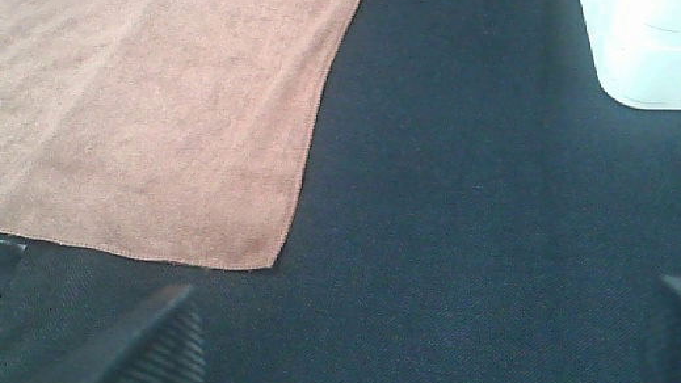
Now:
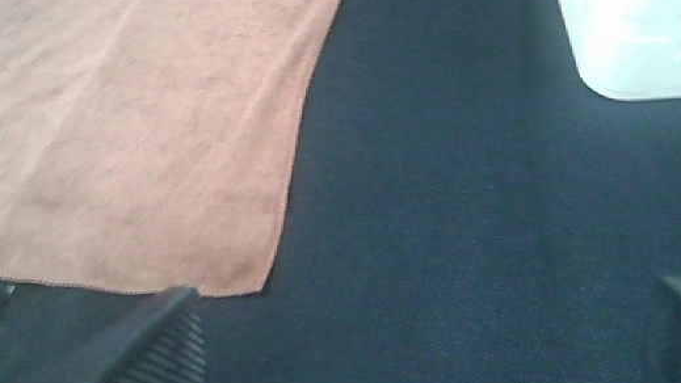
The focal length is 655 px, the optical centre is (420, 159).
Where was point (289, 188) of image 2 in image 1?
[304, 170]
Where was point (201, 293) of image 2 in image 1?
[211, 267]
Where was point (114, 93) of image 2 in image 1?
[136, 66]
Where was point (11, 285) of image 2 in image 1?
[24, 242]
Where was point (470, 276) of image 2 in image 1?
[478, 269]
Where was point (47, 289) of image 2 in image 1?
[59, 251]
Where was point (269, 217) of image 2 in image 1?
[283, 196]
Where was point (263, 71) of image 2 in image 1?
[284, 55]
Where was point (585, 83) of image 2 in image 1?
[604, 89]
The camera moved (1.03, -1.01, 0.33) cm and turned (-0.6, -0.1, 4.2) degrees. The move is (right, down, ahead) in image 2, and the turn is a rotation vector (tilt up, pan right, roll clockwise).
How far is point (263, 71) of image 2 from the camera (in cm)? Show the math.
Match in image 1: (284, 55)
Lens distortion: small
Corrected for the turn = (284, 55) rotated by (0.6, 0.1, -4.2) degrees = (277, 58)
Disparity in x = 277 - 263 = 14 px
Pixels from centre = 277 - 420 = -143 px
Depth = (focal length * move right - pixels from centre * move ahead) / disparity = (655 * 1.03 - (-143) * 0.33) / 14 = (674.65 - (-47.19)) / 14 = 721.84 / 14 = 51.6 cm
